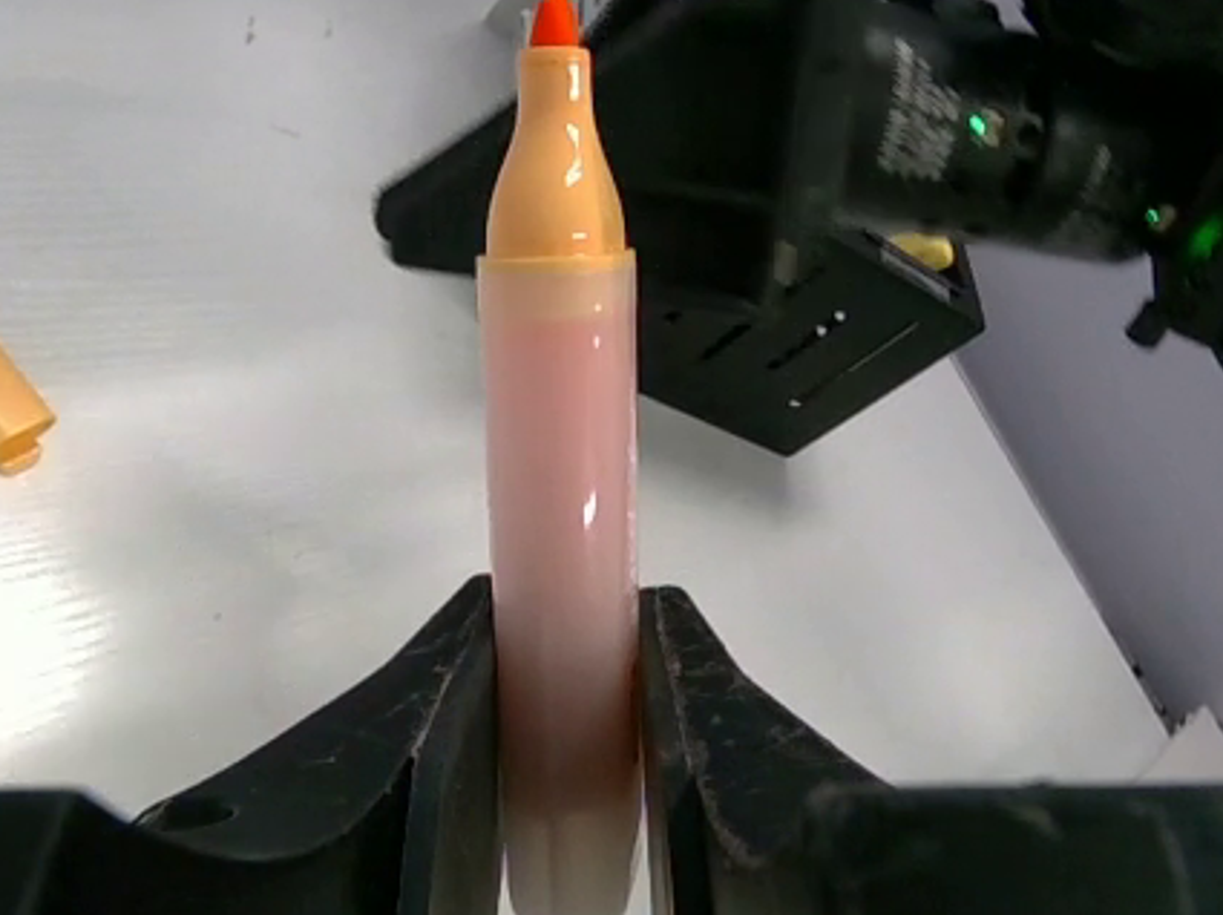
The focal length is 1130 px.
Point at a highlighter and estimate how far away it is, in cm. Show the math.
Pixel: (559, 283)
Edges: (488, 476), (635, 475)
Span in pixels = √((635 − 488)² + (476 − 475)²) = 147 px
Physical span ≈ 1.6 cm
Depth = focal length × physical span ÷ span in pixels = 1130 × 1.6 ÷ 147 = 12.3 cm
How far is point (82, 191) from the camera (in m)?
0.392
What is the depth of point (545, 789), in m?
0.124
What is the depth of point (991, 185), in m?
0.275
